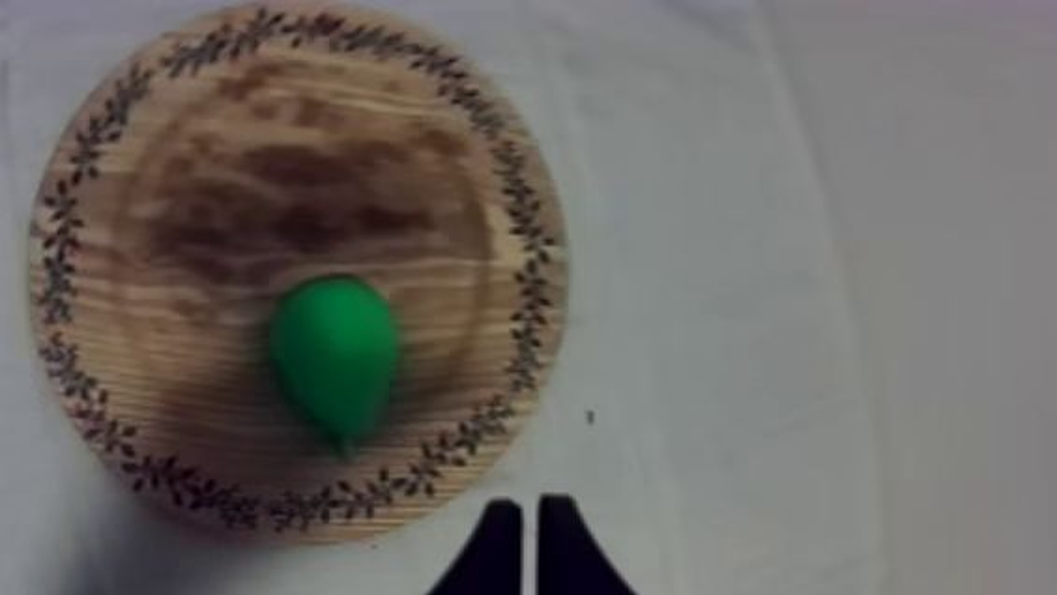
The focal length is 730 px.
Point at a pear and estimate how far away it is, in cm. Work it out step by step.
Pixel: (333, 358)
Opposite edges: (286, 295), (386, 401)
Apparent span = sqrt((386 - 286)**2 + (401 - 295)**2) = 146 px
Actual span ~ 7.1 cm
Depth = focal length * actual span / apparent span = 730 * 7.1 / 146 = 35.5 cm
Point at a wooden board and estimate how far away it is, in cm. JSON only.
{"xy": [174, 208], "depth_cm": 33.9}
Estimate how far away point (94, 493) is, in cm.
31.4
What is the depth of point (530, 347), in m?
0.412
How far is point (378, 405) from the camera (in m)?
0.354
